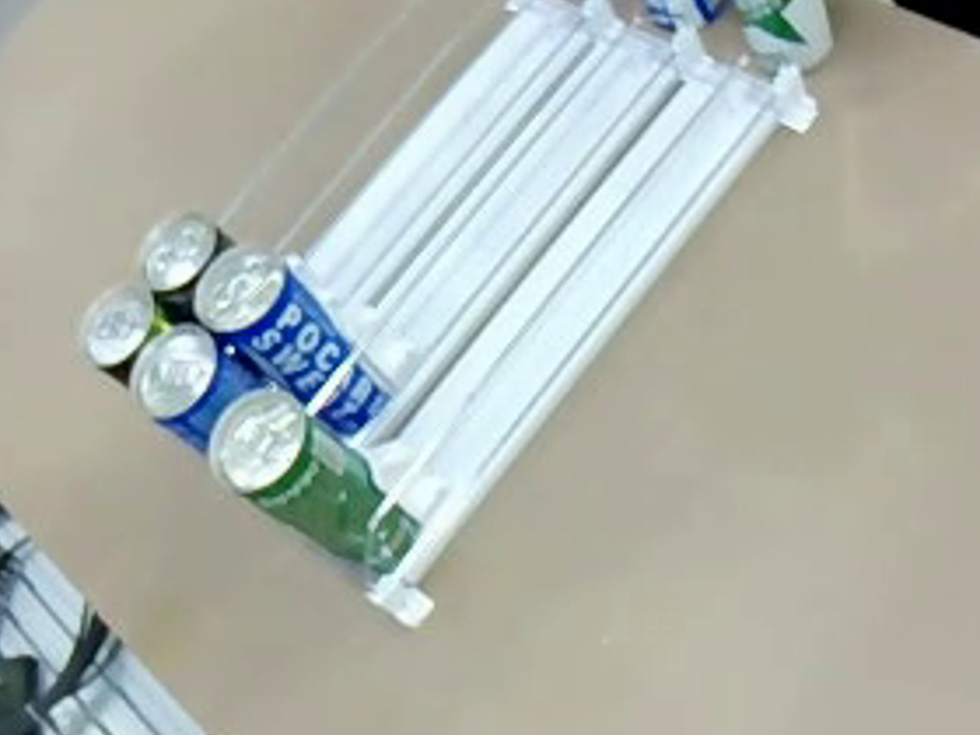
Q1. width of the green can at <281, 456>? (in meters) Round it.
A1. 0.05 meters

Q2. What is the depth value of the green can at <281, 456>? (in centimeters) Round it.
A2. 58 centimeters

